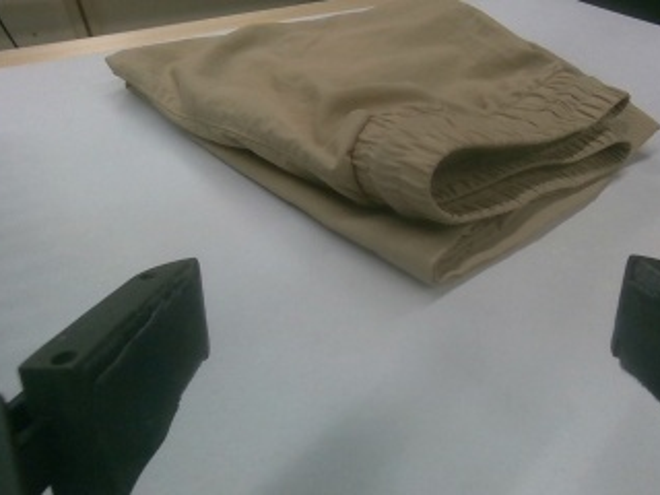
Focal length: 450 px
[INFO] camera-to-point (190, 283) distance: 8.9cm
[INFO] point (640, 446) z distance from camera: 14.0cm
[INFO] farther of point (512, 326) and point (613, 217): point (613, 217)
[INFO] distance between point (190, 283) and point (613, 217): 22.5cm
[INFO] depth of point (256, 361): 16.5cm
[INFO] point (613, 178) depth value: 25.1cm
[INFO] spatial distance point (256, 361) to point (512, 326): 10.1cm
